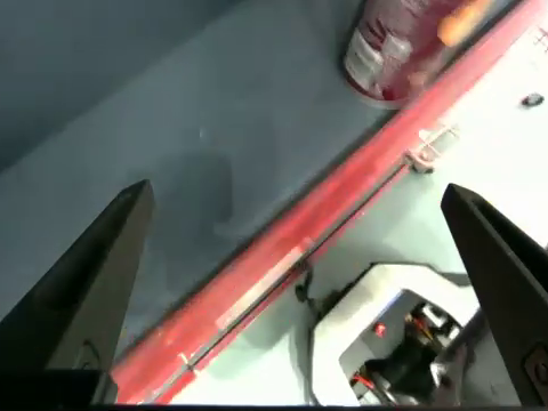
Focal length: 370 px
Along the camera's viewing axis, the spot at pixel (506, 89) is 56 inches out.
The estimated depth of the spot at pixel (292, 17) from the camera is 11 inches.
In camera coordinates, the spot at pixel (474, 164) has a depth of 52 inches.
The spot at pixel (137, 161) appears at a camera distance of 10 inches.
